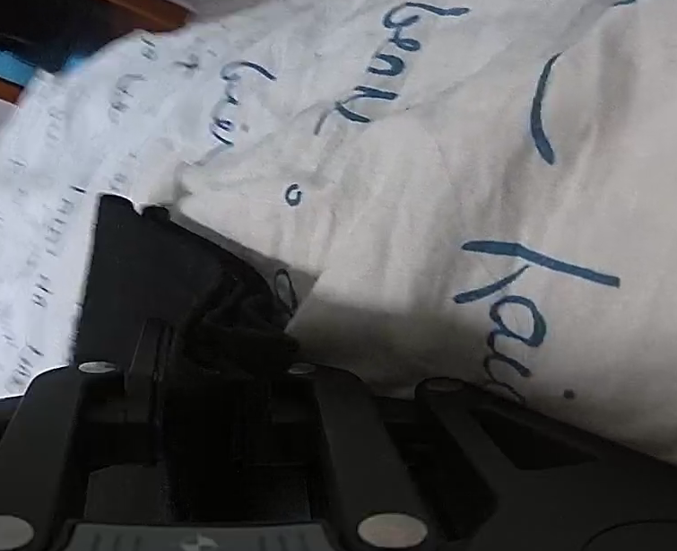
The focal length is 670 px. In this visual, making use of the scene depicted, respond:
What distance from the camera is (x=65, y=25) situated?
319.9 centimetres

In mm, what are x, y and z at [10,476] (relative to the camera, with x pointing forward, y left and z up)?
(64, 34, -23)

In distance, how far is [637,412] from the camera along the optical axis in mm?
90

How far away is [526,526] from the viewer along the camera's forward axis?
0.063 metres

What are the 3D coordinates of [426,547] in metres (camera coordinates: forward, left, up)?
(0.062, -0.009, -0.026)

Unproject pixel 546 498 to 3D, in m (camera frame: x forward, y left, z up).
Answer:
(0.066, -0.022, -0.023)

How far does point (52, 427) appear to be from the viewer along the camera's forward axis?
0.248 ft

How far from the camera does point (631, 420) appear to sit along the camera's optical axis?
0.300 feet

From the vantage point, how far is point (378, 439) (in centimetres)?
8.1

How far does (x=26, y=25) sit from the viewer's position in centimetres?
319.3

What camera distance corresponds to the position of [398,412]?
9.4cm

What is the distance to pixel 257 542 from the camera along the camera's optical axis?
6.1cm
